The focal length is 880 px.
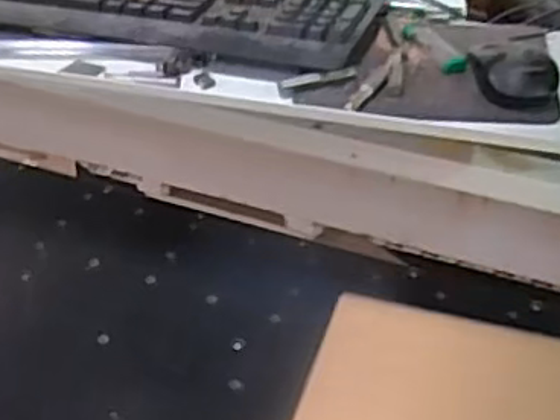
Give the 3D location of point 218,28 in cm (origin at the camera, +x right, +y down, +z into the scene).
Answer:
(-5.8, -16.5, 81.9)

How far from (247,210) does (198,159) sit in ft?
0.343

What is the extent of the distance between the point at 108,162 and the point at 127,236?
0.630m

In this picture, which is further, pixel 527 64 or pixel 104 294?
pixel 104 294

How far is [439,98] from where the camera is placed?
0.754 metres

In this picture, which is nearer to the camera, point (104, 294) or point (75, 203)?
point (104, 294)

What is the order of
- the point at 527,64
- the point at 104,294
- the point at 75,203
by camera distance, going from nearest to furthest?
the point at 527,64 → the point at 104,294 → the point at 75,203

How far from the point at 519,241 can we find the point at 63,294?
57.9 cm

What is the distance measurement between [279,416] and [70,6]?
0.439 meters

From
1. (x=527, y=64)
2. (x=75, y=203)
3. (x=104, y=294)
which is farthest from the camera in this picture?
(x=75, y=203)

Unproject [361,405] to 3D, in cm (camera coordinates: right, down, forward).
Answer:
(6.6, 16.2, 72.1)

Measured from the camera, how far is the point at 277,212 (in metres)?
1.285

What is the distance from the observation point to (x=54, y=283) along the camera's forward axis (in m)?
0.878

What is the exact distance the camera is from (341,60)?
2.550 ft

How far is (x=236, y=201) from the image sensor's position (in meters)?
1.295

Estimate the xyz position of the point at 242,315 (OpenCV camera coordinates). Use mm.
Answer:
(-38, 105, 860)

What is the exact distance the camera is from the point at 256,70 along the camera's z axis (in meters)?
0.790

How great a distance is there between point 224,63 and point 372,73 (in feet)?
0.432

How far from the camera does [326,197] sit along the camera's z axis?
1262 millimetres

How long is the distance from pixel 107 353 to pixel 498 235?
0.556 meters

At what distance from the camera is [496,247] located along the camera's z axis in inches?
45.12

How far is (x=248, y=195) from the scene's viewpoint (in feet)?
4.226
